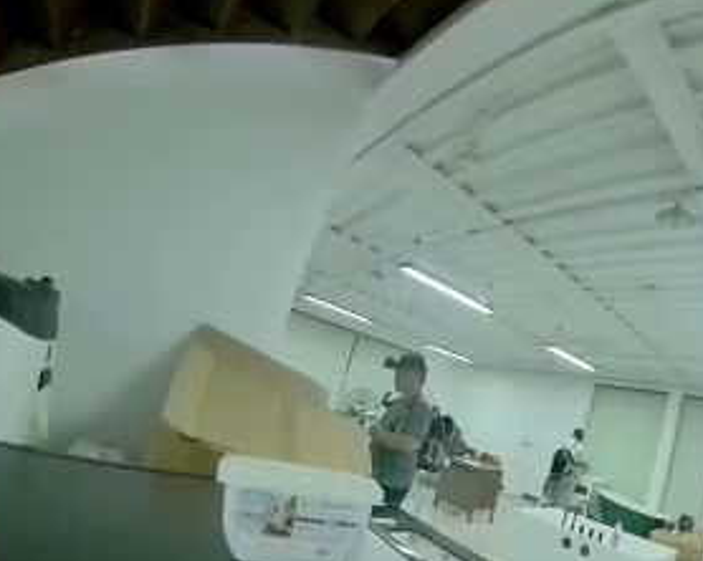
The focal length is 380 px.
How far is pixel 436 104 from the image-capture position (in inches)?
72.77

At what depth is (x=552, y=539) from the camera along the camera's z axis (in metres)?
2.391

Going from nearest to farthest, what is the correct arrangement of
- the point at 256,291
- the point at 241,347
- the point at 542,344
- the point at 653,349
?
1. the point at 241,347
2. the point at 256,291
3. the point at 653,349
4. the point at 542,344

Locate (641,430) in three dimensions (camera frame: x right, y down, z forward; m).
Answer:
(3.363, 1.687, 3.398)

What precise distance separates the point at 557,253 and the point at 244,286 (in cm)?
254.2

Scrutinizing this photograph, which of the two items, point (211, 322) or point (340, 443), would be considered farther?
point (211, 322)

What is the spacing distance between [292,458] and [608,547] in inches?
106.78

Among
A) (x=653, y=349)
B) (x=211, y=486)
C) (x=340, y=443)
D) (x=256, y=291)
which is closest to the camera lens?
(x=211, y=486)

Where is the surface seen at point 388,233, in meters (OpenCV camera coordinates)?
(0.360, -0.481, 4.173)

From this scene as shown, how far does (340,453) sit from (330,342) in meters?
5.066

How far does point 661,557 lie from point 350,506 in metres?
3.118

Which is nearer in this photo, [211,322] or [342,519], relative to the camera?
[342,519]

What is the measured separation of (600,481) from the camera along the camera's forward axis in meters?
3.458

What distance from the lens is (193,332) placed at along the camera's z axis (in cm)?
154.3

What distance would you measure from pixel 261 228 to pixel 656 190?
82.47 inches

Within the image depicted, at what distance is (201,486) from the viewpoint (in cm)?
57.2

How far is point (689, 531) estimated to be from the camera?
2.489 m

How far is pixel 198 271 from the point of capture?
5.392ft

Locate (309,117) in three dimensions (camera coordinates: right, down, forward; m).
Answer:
(-0.210, -0.708, 1.828)

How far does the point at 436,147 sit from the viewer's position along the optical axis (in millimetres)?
2582

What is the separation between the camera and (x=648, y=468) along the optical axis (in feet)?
10.239

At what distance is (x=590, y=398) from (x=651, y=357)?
0.965m

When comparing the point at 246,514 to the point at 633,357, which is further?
the point at 633,357
